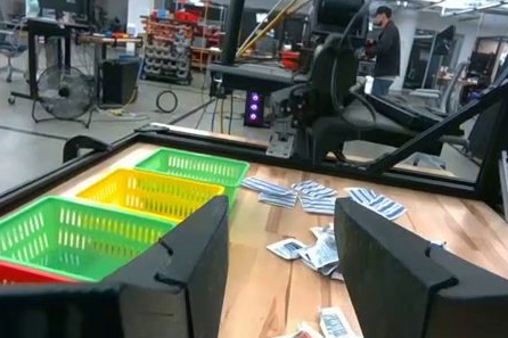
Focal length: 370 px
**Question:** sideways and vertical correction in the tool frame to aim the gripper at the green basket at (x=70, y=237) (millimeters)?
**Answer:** 201 mm to the left / 167 mm down.

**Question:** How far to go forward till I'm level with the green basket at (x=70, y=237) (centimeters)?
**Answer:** 23.0 cm.

